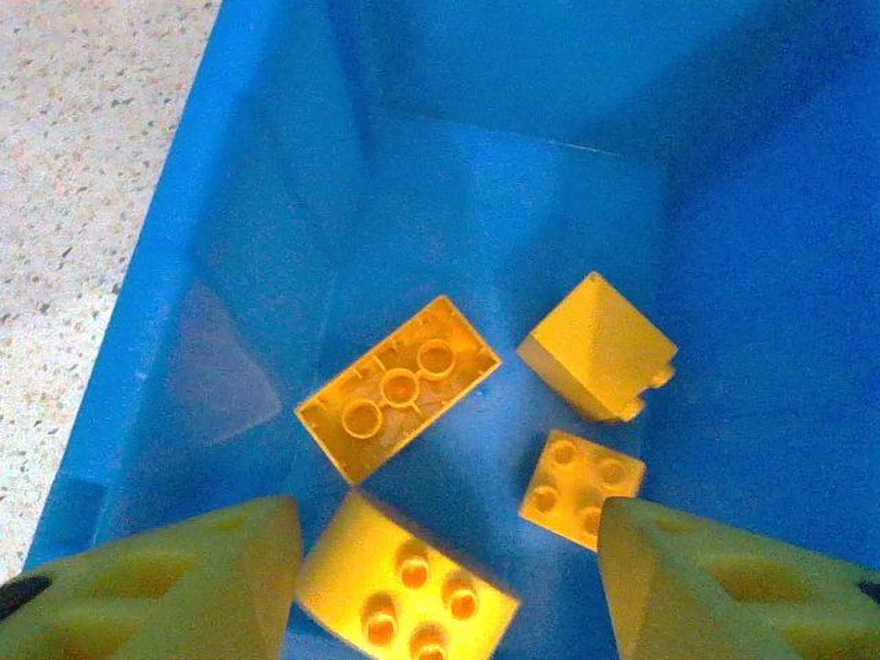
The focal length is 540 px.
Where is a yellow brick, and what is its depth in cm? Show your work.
Location: (597, 351)
Edges: (554, 310), (640, 392)
Apparent size = sqrt((640 - 554)**2 + (392 - 310)**2) = 119 px
Actual size ~ 3.8 cm
Depth = focal length * actual size / apparent size = 540 * 3.8 / 119 = 17.2 cm
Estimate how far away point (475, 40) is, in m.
0.177
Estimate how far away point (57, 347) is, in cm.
20.3
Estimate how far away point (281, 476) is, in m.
0.182
